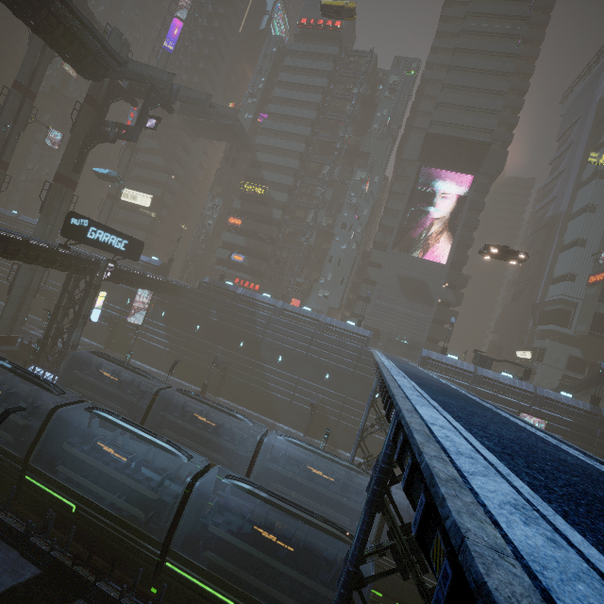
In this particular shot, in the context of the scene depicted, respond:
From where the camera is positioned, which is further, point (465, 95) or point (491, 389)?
point (465, 95)

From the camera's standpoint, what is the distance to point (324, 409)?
117 ft

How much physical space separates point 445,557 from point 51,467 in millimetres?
20262

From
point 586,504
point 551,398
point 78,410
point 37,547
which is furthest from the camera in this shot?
point 551,398

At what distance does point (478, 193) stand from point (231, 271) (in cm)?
4212

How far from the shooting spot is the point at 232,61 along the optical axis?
214 ft

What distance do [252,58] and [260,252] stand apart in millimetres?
49617

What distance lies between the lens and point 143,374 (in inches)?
893

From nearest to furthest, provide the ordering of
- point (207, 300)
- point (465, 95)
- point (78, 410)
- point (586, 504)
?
1. point (586, 504)
2. point (78, 410)
3. point (207, 300)
4. point (465, 95)

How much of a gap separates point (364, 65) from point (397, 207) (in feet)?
87.0

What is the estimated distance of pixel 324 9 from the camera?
118 ft

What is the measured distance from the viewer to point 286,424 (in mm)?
36438

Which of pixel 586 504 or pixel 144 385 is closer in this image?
pixel 586 504

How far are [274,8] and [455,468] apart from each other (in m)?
87.7

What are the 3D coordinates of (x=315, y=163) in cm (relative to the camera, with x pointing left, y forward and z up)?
(-241, 5325, 2438)

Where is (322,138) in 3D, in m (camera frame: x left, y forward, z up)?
(-3.46, 51.44, 27.89)

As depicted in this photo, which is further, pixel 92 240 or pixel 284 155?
pixel 284 155

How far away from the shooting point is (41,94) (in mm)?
69188

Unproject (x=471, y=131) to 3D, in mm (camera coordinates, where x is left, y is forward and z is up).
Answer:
(-24681, 44000, 24819)

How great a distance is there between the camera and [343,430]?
115ft

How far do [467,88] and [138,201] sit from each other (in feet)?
194

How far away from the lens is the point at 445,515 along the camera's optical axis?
199 centimetres

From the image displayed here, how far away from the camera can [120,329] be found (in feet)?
140
